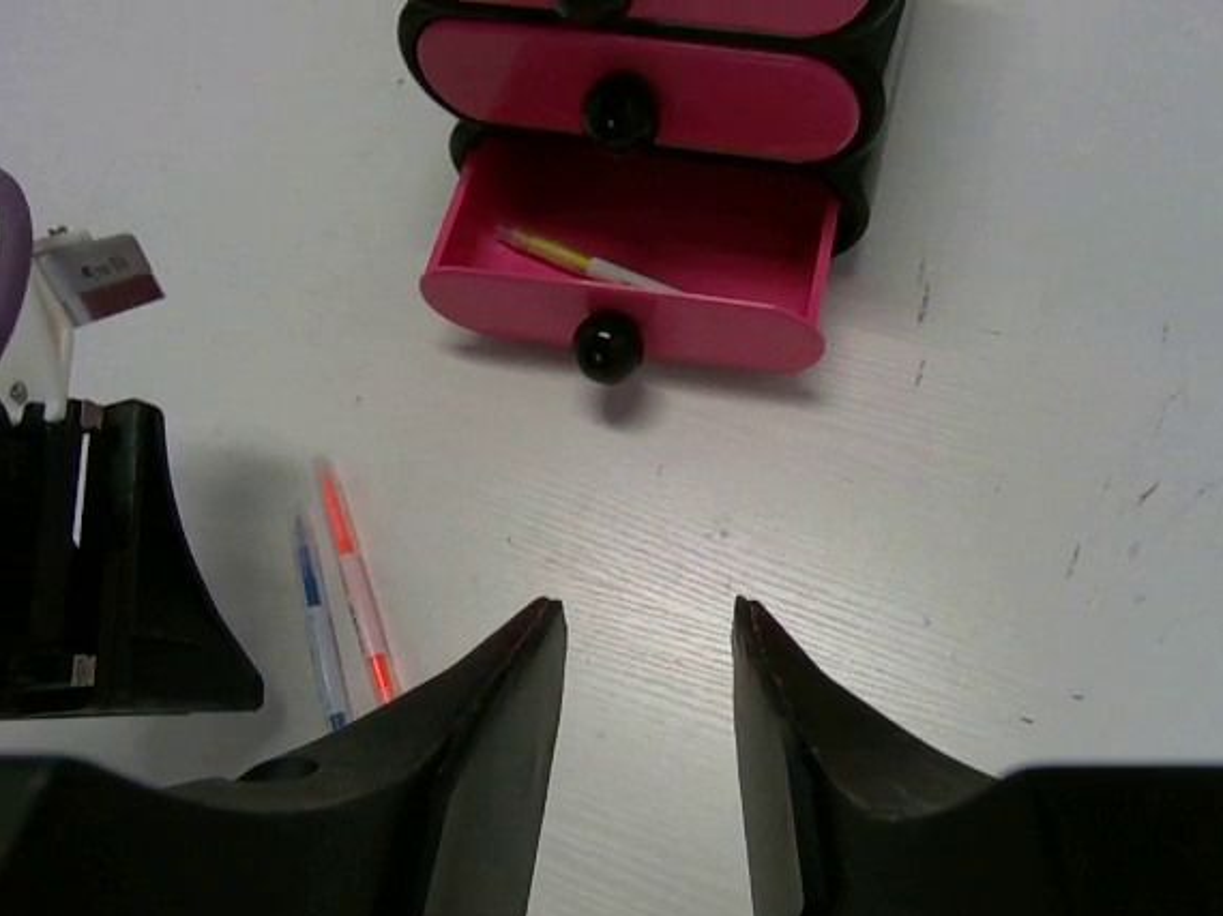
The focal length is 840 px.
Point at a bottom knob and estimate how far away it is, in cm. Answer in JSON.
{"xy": [608, 344], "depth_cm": 34.7}
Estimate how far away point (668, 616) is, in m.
0.349
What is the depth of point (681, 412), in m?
0.381
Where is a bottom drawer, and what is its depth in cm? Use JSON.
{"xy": [737, 237], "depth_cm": 39.5}
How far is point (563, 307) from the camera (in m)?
0.359
